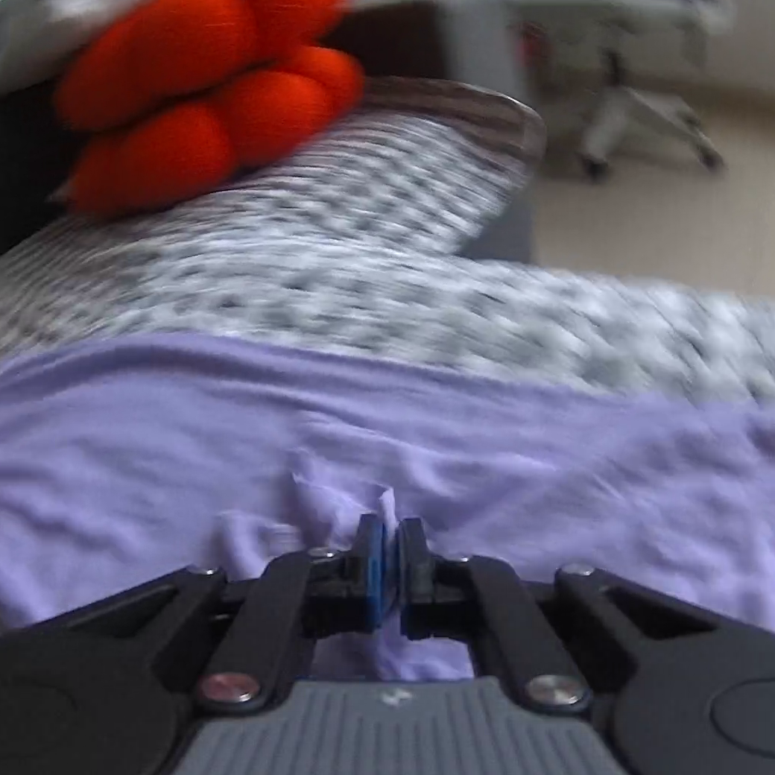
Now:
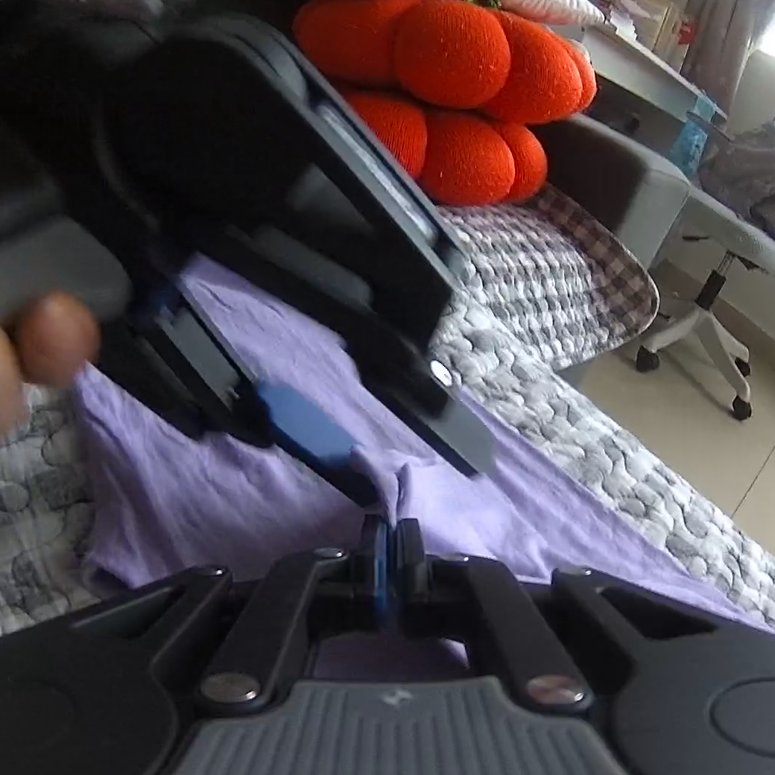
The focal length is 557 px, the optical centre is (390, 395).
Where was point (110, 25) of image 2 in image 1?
out of view
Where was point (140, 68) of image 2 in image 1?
out of view
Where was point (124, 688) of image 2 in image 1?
on the gripper
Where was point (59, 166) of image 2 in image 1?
out of view
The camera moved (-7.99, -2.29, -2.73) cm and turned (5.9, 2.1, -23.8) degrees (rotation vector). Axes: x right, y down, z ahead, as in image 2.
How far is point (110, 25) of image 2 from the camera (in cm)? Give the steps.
Match in image 1: out of view, so can't triangulate
Depth by eye ≈ 9.8 cm
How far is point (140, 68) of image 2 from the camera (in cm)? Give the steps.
Match in image 1: out of view, so can't triangulate
Depth by eye ≈ 9.6 cm
